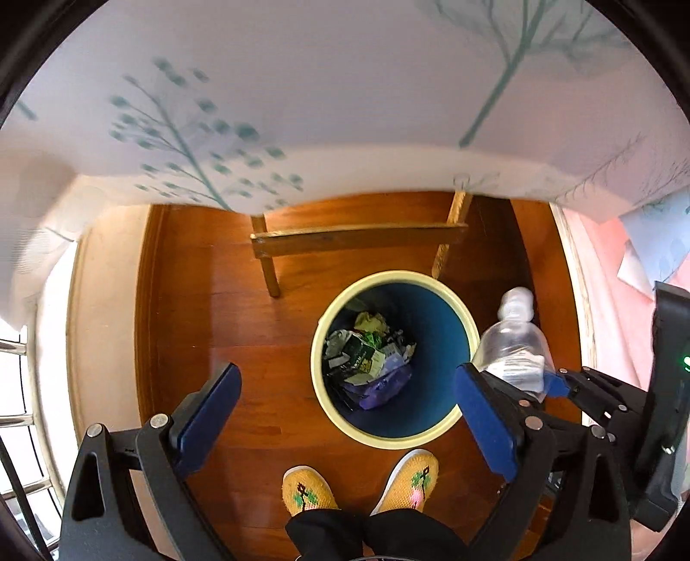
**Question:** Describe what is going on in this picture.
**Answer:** A black gripper holds a clear plastic bottle beside a bin with some trash in it, on a wooden floor in front of a person wearing yellow shoes.

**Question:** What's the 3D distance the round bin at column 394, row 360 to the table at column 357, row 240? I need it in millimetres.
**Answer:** Approximately 233 mm.

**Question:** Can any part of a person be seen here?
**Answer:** Yes, a person's feet and lower legs are visible at the bottom.

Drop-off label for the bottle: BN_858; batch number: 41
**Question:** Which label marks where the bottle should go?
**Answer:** The bottle should go to the place labelled BN_858.

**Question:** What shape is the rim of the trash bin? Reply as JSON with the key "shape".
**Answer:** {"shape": "round"}

